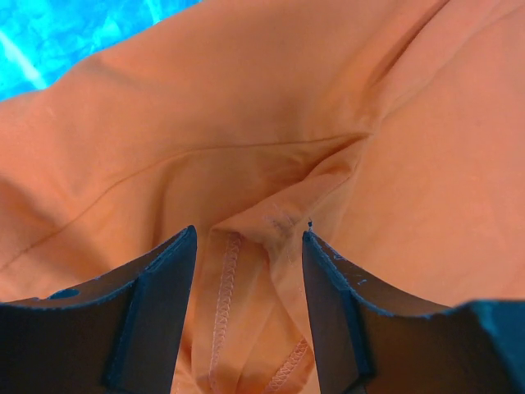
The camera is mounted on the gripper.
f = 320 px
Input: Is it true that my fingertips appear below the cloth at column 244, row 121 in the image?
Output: Yes.
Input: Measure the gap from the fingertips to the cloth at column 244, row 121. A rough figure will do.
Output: 2 in away.
